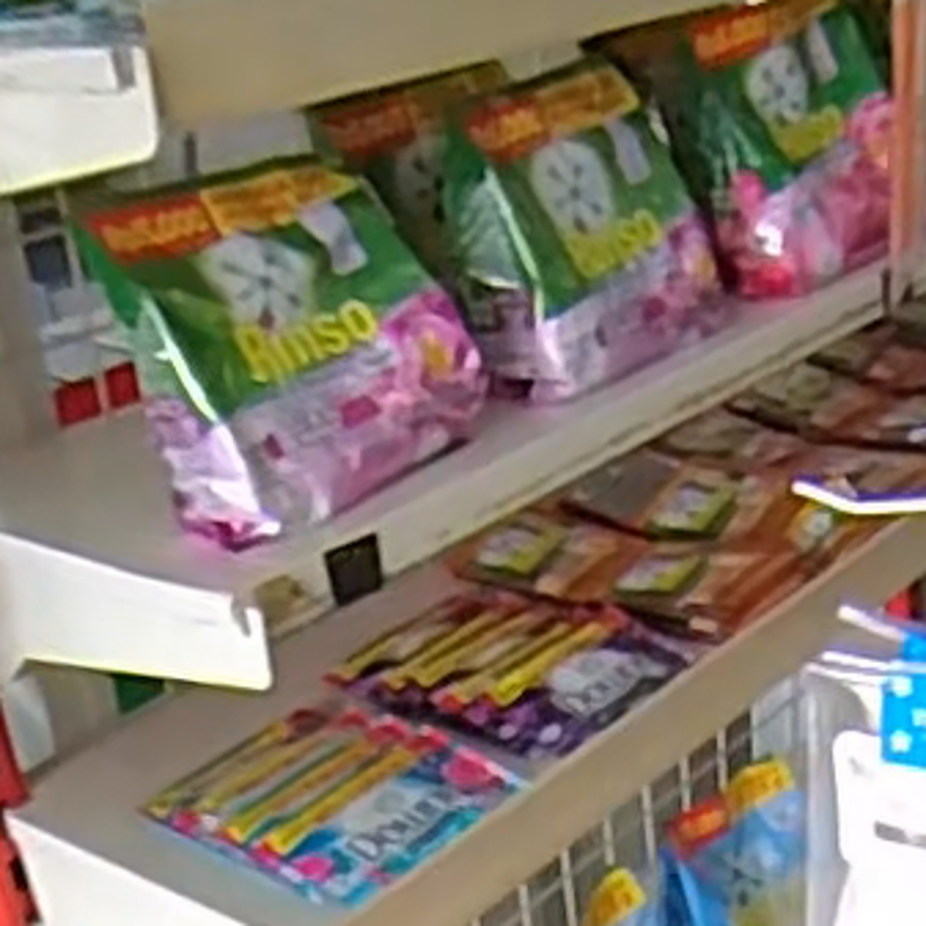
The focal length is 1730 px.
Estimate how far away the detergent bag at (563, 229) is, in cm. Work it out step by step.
Opposite edges: (514, 82), (635, 371)
Physical span ≈ 15.0 cm
Span in pixels = √((635 - 514)² + (371 - 82)²) = 313 px
Distance from the camera = focal length · physical span / span in pixels = 1730 · 15.0 / 313 = 82.9 cm
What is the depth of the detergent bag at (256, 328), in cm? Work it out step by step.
Opposite edges: (218, 173), (344, 511)
Physical span ≈ 14.8 cm
Span in pixels = √((344 - 218)² + (511 - 173)²) = 361 px
Distance from the camera = focal length · physical span / span in pixels = 1730 · 14.8 / 361 = 70.9 cm
